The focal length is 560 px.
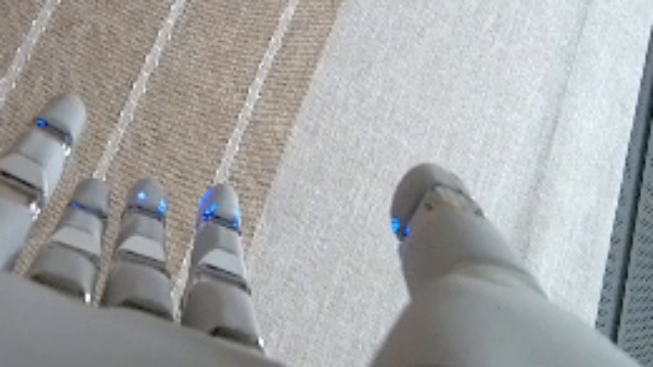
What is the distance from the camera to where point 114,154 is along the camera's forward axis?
479mm

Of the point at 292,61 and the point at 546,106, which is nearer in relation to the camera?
the point at 292,61

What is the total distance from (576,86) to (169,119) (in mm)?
543

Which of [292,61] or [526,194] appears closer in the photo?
[292,61]

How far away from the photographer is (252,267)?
0.54 meters

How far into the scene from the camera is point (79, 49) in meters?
0.48

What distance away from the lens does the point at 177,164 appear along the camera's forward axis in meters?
0.51

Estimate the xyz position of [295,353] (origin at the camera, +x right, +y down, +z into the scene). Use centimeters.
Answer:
(-3.5, 15.0, 54.6)

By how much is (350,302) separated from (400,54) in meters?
0.27

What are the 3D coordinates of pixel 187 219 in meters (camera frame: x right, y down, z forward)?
(-0.132, 0.032, 0.506)

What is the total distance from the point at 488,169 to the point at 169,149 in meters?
0.39

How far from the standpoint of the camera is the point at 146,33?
1.691ft

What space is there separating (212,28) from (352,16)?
0.17 metres

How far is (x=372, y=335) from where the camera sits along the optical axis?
1.960ft

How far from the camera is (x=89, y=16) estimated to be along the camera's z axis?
0.49 metres

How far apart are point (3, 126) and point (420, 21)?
0.48m

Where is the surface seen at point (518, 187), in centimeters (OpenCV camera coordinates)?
(21.1, 0.3, 73.5)

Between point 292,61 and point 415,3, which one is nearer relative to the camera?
point 292,61

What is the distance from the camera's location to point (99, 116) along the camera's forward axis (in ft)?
1.57

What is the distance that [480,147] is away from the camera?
2.339ft

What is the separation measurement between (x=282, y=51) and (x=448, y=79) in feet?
0.70
